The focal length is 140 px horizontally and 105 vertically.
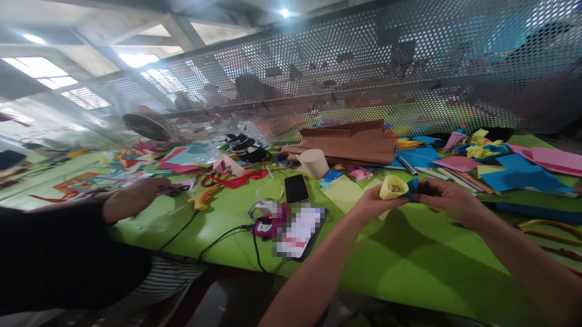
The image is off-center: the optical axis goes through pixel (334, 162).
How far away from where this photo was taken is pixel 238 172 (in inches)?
23.52

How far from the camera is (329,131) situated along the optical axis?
25.65 inches

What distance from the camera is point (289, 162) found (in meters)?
0.617

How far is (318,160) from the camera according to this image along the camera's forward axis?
46.1 cm

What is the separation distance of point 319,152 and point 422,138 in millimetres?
441

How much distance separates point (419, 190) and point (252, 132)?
73.5cm

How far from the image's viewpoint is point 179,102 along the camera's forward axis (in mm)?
3562

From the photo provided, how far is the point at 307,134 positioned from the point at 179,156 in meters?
0.757

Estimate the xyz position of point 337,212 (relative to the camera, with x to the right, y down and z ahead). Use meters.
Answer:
(0.009, 0.179, 0.390)

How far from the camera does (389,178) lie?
11.40 inches

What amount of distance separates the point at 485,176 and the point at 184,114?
4.143 feet

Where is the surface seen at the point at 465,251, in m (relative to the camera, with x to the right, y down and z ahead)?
(0.250, 0.224, 0.275)

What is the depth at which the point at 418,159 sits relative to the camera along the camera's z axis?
51.9 centimetres

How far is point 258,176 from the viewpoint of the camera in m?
0.590

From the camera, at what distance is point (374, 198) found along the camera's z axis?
303mm

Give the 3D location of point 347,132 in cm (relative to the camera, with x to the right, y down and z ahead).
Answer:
(5.9, -17.8, 63.4)

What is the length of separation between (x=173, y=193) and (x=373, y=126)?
0.921m

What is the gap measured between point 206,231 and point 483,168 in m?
0.838
